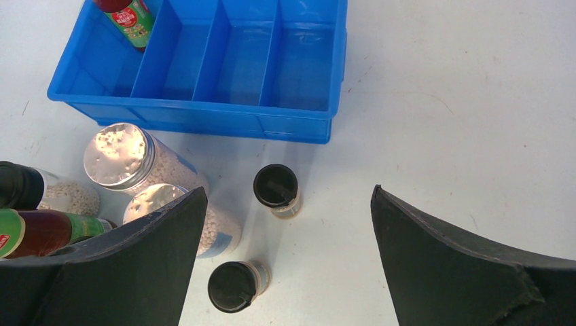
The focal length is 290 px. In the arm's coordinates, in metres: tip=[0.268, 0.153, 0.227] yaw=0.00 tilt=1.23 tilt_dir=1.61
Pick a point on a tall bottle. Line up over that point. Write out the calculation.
Tall bottle: at (37, 231)
Going straight down, the gripper lands at: (308, 235)
Gap right in the picture ~ -0.234 m
Gap up in the picture ~ -0.005 m
Picture right, in the arm's axes = (cos(yaw), sin(yaw)) = (cos(0.00), sin(0.00)) = (1.000, 0.000)
Picture up, in the arm's axes = (-sin(yaw), cos(yaw)) = (0.000, 1.000)
Move = gap right * picture right + gap up * picture up = -0.234 * (1.000, 0.000) + (-0.005) * (0.000, 1.000) = (-0.234, -0.005) m
New position = tip + move = (0.268, 0.153) + (-0.234, -0.005) = (0.034, 0.148) m
Distance to move = sqrt((-0.234)**2 + (-0.005)**2) = 0.234 m
Lined up before the move (within 0.02 m)? 0.234 >= 0.02, so no
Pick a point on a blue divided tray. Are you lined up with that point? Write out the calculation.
Blue divided tray: at (236, 73)
Going straight down, the gripper lands at: (308, 235)
Gap right in the picture ~ -0.099 m
Gap up in the picture ~ 0.233 m
Picture right, in the arm's axes = (cos(yaw), sin(yaw)) = (cos(0.00), sin(0.00)) = (1.000, 0.000)
Picture up, in the arm's axes = (-sin(yaw), cos(yaw)) = (0.000, 1.000)
Move = gap right * picture right + gap up * picture up = -0.099 * (1.000, 0.000) + 0.233 * (0.000, 1.000) = (-0.099, 0.233) m
New position = tip + move = (0.268, 0.153) + (-0.099, 0.233) = (0.169, 0.386) m
Distance to move = sqrt((-0.099)**2 + 0.233**2) = 0.253 m
Lined up (within 0.02 m)? 0.253 >= 0.02, so no
